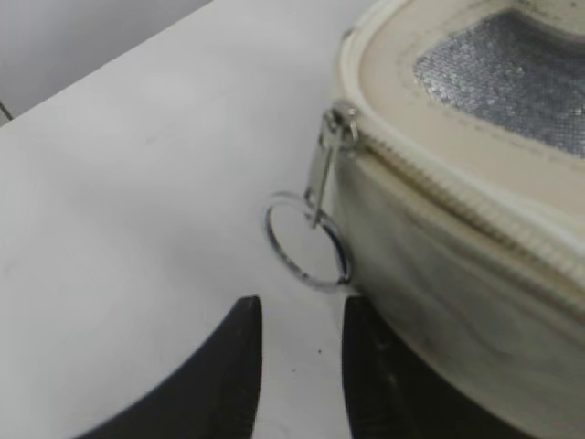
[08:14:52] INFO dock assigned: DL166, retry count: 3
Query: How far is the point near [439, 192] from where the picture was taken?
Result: 8.3 cm or so.
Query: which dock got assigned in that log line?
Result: dock DL166
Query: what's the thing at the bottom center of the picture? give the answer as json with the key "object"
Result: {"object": "dark gripper fingers"}
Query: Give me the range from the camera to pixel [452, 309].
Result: Its depth is about 9.8 cm.
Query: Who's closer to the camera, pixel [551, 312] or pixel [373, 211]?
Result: It's pixel [551, 312].
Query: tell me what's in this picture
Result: two dark gripper fingers reach over a pale surface toward a metal ring and clip attached to a cream-colored fabric item, maybe a bag or pouch.
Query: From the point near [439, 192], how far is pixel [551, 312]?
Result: Roughly 2.8 cm.
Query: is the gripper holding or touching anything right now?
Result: it doesn't look like it's holding anything, the fingers are open.
